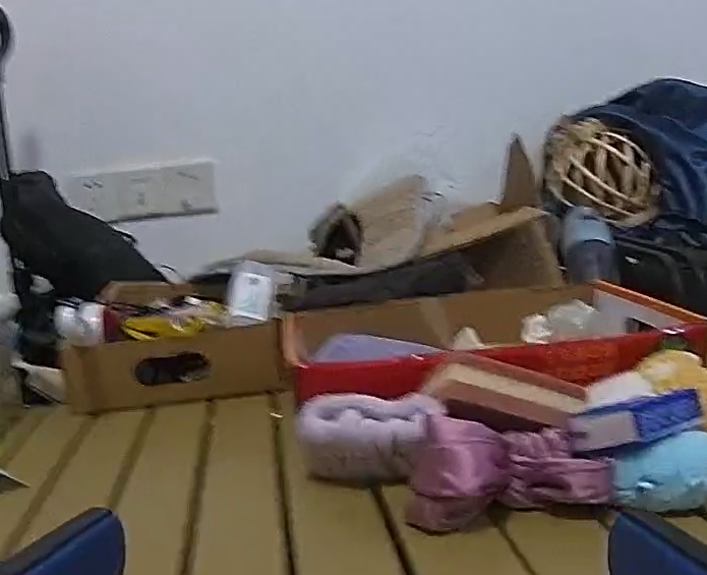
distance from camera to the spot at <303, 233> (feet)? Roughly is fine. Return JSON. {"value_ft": 4}
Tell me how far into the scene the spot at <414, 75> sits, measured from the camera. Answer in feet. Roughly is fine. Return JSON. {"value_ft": 4}
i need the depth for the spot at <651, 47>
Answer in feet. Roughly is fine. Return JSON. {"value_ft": 4}
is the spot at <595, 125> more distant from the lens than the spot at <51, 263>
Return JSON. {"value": true}
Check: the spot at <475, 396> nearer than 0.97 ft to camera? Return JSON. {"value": false}
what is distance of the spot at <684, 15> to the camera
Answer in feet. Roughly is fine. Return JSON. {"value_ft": 4}
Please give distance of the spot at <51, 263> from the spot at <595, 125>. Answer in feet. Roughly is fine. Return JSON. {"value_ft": 3}
